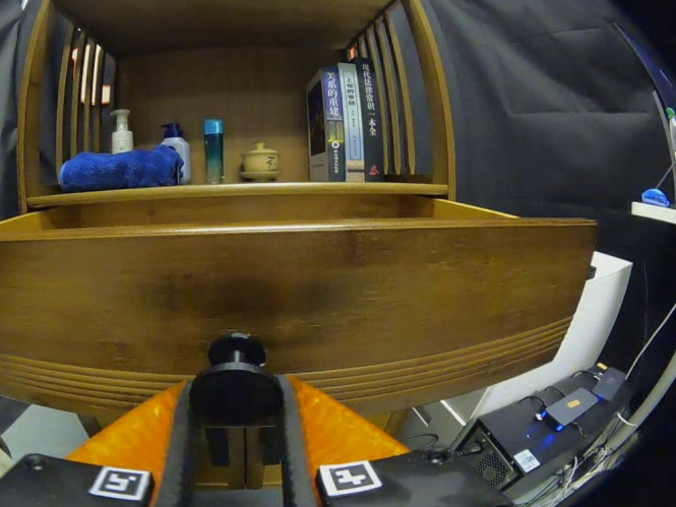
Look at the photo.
The spot at (232, 104) is more remote from the camera than the spot at (336, 302) by 0.48 m.
Of the spot at (139, 140) and the spot at (68, 309), nearest the camera position is the spot at (68, 309).
The spot at (302, 288) and the spot at (232, 104) sit about 0.66 m from each other.
In the comparison between the spot at (302, 288) and the spot at (330, 152), the closer to the camera is the spot at (302, 288).
The distance from the camera to the spot at (474, 271) is 0.18 m.
The distance of the spot at (139, 140) from the spot at (68, 309) is about 0.64 m.
